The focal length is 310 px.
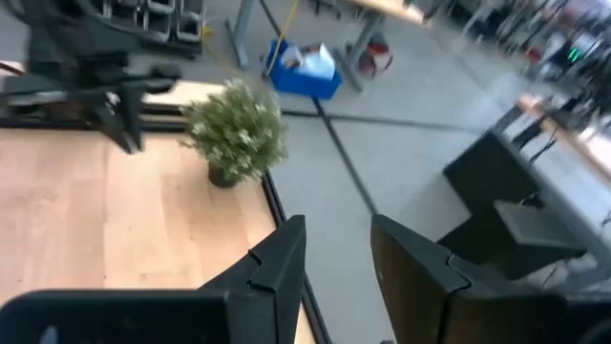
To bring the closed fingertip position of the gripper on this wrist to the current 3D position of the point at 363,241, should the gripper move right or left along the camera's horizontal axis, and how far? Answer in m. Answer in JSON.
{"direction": "right", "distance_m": 0.328}

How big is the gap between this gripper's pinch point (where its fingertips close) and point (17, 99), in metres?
0.355

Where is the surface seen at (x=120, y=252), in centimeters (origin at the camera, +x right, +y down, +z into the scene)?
(-30.2, 12.8, 49.7)

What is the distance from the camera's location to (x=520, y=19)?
461.4cm

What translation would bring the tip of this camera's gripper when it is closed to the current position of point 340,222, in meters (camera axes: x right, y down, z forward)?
(0.194, 0.278, 1.796)

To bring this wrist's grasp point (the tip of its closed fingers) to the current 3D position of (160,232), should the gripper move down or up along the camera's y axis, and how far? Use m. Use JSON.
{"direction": "down", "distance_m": 0.085}

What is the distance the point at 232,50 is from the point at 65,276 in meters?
2.509

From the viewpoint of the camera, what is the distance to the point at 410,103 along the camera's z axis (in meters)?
3.224

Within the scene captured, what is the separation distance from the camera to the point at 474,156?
254.9 centimetres

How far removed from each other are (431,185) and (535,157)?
1014mm

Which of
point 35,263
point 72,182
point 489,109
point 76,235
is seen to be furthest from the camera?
point 489,109

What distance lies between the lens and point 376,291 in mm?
1675

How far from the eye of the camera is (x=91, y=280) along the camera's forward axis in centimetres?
45.6

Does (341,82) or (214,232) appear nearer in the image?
(214,232)

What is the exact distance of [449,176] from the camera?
2.726 meters

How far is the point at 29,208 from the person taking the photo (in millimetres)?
484

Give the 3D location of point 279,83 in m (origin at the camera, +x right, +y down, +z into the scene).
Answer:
(-0.229, -0.740, 2.541)

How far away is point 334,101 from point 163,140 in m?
2.178

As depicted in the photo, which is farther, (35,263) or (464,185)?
(464,185)

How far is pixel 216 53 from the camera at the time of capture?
2512mm

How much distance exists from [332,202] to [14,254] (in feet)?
5.431

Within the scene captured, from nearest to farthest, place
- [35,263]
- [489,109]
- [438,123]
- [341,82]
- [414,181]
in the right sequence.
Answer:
[35,263]
[414,181]
[341,82]
[438,123]
[489,109]

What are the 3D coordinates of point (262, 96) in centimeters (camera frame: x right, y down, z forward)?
(-8.4, -14.5, 57.6)

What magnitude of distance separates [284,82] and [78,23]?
2300mm

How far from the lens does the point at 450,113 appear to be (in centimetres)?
344.7

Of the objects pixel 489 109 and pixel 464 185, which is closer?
pixel 464 185

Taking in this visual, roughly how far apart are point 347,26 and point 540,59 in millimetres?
2922
